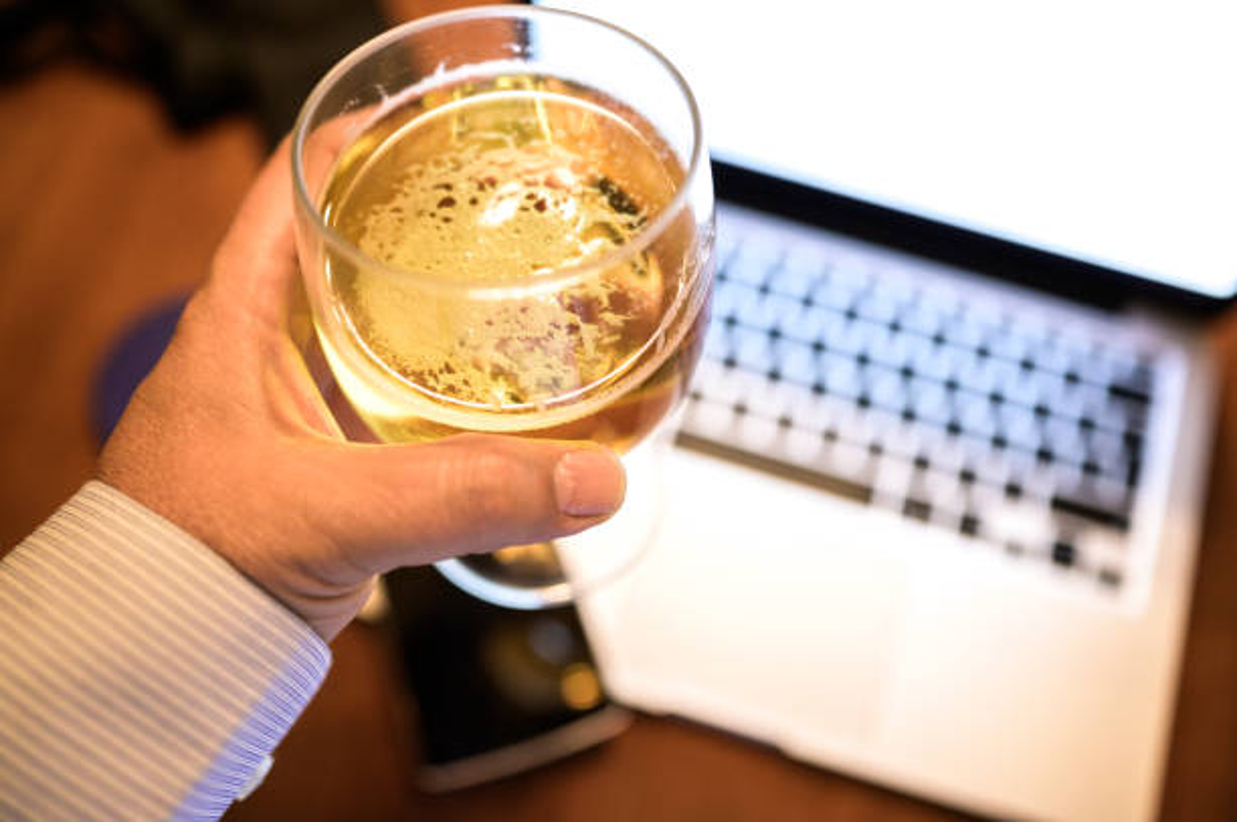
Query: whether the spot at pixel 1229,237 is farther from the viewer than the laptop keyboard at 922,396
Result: No
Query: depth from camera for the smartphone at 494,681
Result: 54.7 cm
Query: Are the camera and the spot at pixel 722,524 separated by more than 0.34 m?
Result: Yes
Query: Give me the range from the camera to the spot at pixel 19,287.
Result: 67.7 cm
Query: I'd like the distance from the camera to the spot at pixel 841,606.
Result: 57.3 cm
